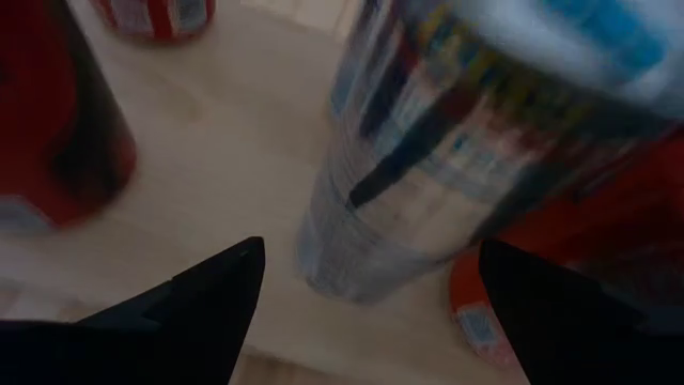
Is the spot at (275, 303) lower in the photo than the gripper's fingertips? yes
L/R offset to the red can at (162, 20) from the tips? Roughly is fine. 11 centimeters to the left
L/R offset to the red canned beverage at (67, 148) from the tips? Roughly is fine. 10 centimeters to the left
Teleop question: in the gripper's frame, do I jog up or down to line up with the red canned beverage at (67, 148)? up
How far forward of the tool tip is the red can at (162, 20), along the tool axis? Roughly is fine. roughly 11 centimeters
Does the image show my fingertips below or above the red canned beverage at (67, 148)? below
